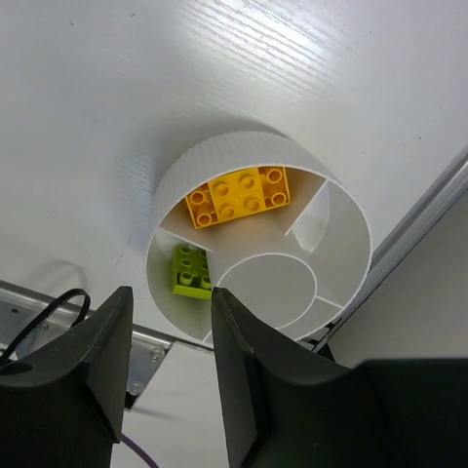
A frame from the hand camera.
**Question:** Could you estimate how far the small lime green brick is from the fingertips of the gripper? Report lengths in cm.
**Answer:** 14.8 cm, roughly.

